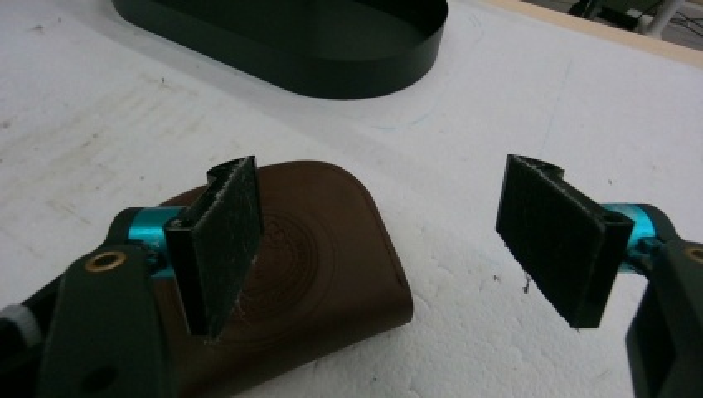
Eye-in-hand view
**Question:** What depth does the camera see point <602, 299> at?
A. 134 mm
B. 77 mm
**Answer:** B.

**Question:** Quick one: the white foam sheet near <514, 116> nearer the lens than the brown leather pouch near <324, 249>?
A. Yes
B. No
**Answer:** B.

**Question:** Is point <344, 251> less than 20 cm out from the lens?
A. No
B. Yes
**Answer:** B.

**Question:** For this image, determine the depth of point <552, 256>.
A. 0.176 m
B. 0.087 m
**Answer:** B.

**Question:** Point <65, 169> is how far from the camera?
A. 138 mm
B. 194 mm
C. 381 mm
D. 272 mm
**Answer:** B.

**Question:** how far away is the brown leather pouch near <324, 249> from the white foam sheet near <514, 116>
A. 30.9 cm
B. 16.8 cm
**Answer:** B.

